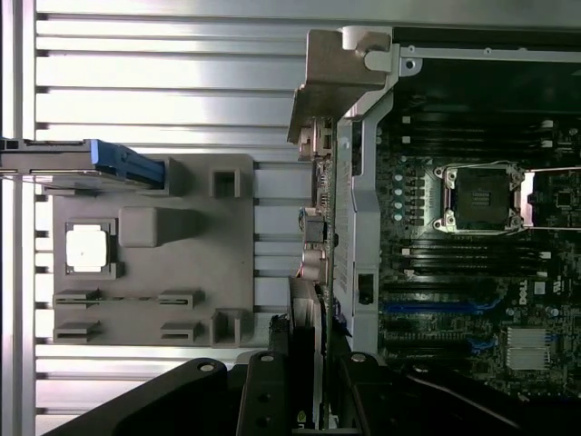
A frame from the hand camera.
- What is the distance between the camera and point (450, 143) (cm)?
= 37.7
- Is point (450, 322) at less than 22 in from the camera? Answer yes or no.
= Yes.
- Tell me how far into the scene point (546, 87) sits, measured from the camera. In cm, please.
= 29.2
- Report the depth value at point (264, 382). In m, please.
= 0.091
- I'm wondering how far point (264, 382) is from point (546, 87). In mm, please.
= 334
